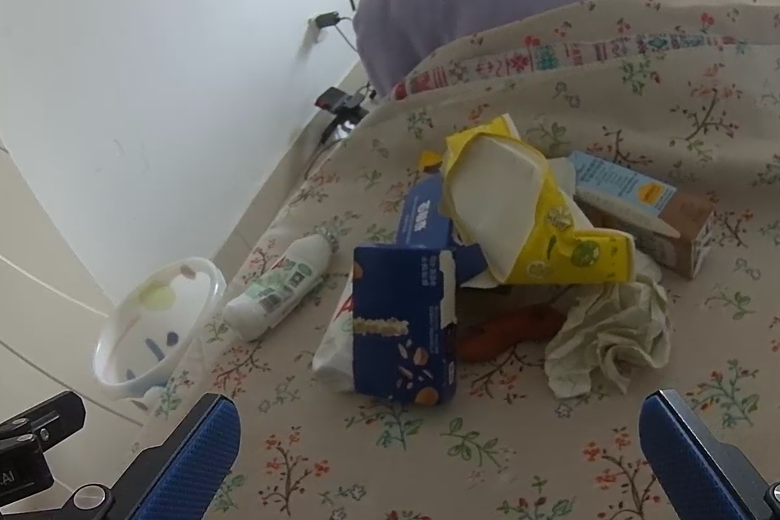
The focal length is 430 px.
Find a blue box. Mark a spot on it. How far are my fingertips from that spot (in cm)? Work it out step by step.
Where the fingertips would meet: pixel (452, 366), depth ≈ 12.9 cm
Blue box: pixel (404, 287), depth ≈ 21.4 cm
Ahead = object depth - fingertip depth = 21.4 - 12.9 = 8.5 cm
Right of the fingertips ≈ -2.3 cm
Down from the fingertips ≈ -1.7 cm
Total distance = √(ahead² + right² + down²) = √(8.5² + (-2.3)² + (-1.7)²) = 9.0 cm
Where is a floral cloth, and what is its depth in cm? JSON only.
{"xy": [511, 518], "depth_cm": 16.5}
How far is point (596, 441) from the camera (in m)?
0.183
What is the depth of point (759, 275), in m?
0.222
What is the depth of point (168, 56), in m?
0.645
